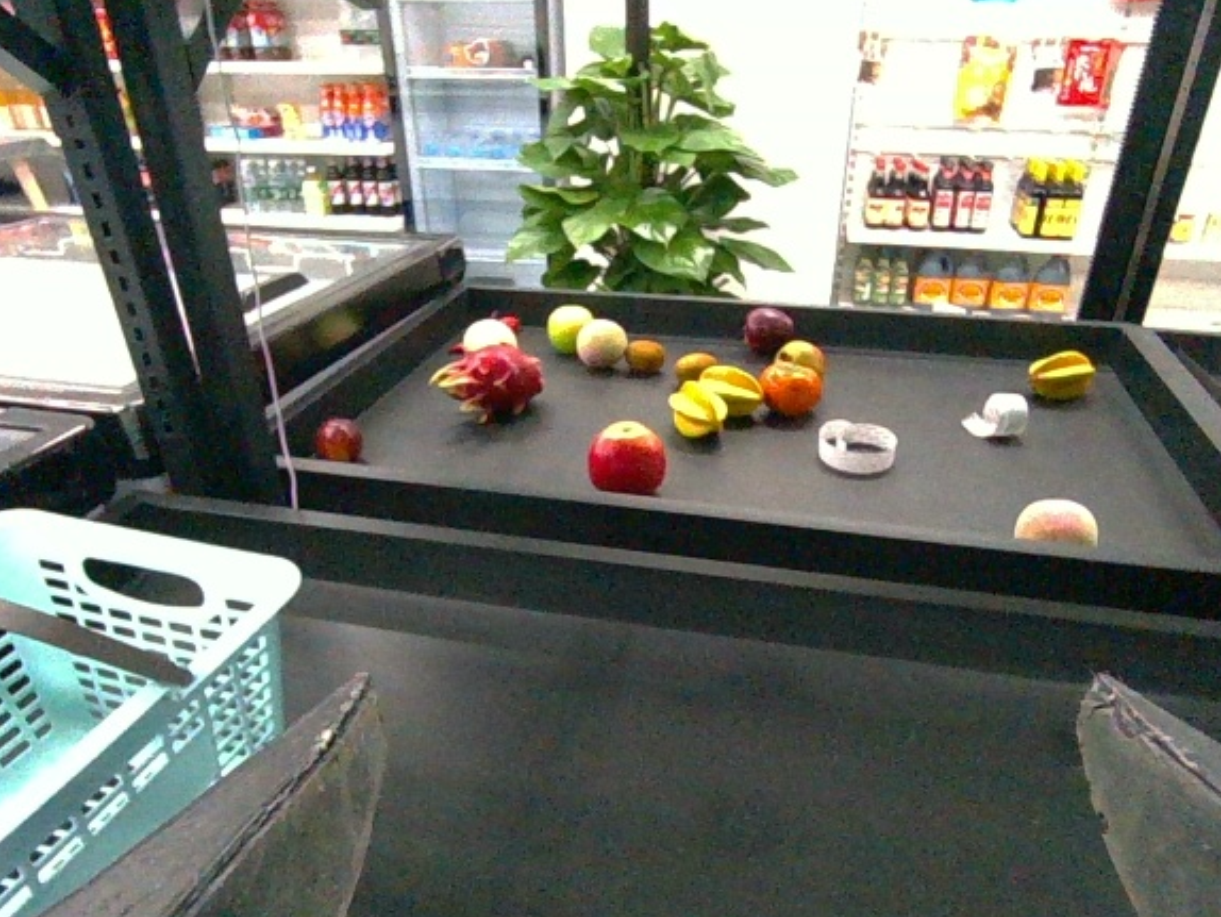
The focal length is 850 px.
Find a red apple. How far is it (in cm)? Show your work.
Position in the image: (628, 456)
Edges: (588, 458), (666, 458)
Apparent span = 666 - 588 = 78 px
Actual span ≈ 9.4 cm
Distance from the camera = focal length * actual span / apparent span = 850 * 9.4 / 78 = 102.4 cm
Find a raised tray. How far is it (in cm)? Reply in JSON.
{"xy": [920, 509], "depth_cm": 98.6}
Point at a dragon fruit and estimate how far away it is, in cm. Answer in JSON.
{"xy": [490, 377], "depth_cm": 117.8}
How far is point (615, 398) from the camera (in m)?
1.282
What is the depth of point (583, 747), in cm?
68.4
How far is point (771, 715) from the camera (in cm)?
70.9
